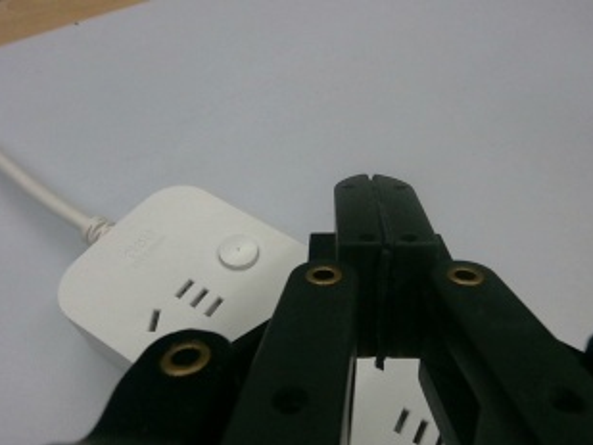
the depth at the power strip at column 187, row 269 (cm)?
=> about 14.9 cm
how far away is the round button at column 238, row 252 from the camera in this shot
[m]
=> about 0.154 m
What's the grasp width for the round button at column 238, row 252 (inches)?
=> about 0.5 in
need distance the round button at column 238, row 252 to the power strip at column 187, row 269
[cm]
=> about 1.9 cm
